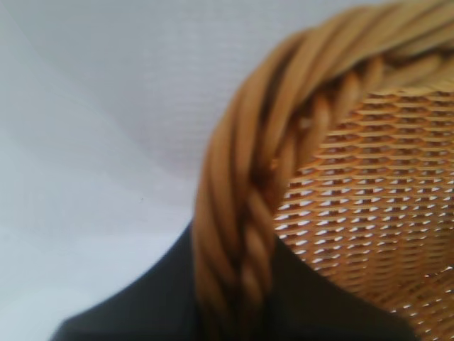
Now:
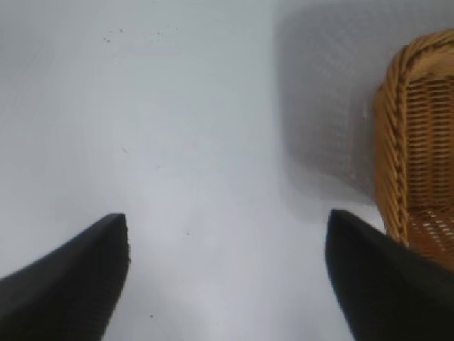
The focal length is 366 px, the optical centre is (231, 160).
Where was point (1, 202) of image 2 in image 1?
out of view
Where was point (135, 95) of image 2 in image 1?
out of view
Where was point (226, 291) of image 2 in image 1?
out of view
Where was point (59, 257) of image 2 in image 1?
on the gripper
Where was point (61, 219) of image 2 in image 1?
out of view
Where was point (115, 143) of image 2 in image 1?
out of view
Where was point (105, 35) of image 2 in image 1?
out of view
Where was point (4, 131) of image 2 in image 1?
out of view
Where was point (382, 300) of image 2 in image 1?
on the gripper
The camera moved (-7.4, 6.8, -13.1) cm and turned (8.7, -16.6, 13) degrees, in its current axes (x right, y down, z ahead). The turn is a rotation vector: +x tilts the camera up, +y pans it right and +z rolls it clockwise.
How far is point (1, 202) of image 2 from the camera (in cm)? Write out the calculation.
Match in image 1: out of view, so can't triangulate
Depth: about 33.0 cm
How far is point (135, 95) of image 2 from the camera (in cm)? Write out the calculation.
Match in image 1: out of view, so can't triangulate
Depth: about 32.5 cm
